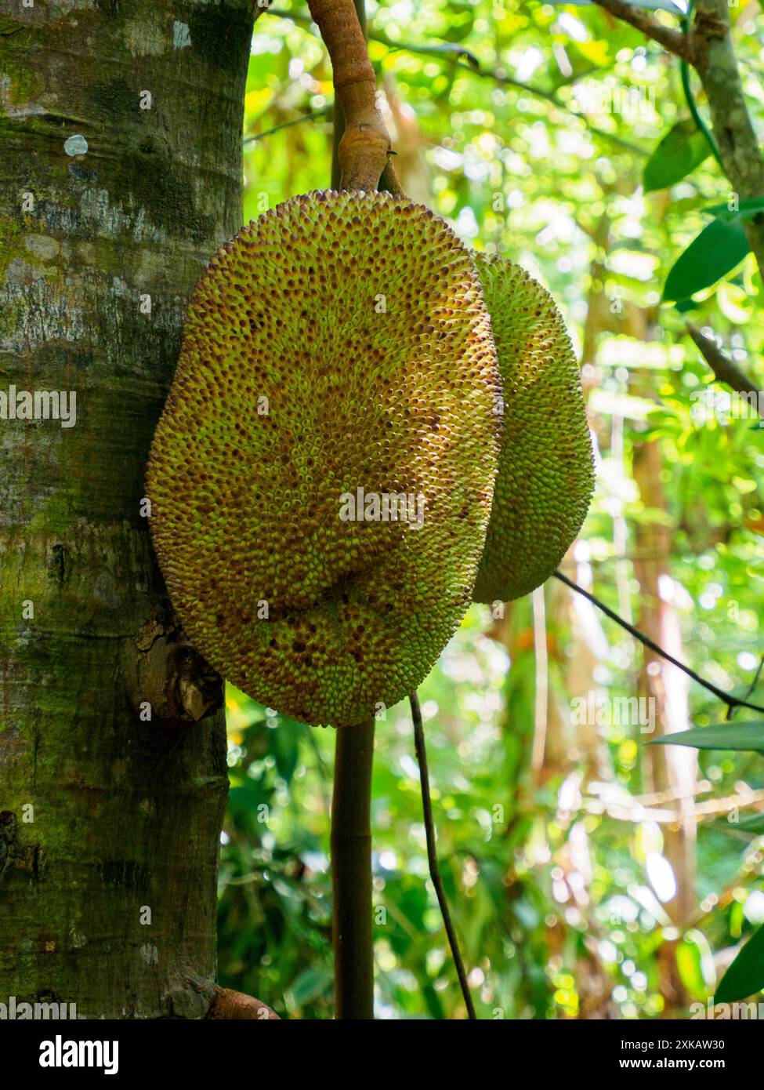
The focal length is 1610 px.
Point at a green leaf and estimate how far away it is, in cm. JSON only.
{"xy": [706, 259], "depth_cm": 131.8}
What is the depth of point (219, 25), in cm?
128.8
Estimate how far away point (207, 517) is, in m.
1.15
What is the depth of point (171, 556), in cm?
115.2
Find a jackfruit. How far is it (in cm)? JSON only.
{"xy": [326, 441], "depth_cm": 116.5}
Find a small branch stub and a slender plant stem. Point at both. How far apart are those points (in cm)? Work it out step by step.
Small branch stub: pixel (239, 1008), depth ≈ 117.1 cm
Slender plant stem: pixel (435, 855), depth ≈ 148.3 cm
Offset across the image ≈ 16.1 cm
Depth offset = 148.3 - 117.1 = 31.2 cm
Total distance = sqrt(offset across the image^2 + depth offset^2) = sqrt(16.1^2 + 31.2^2) = 35.1 cm
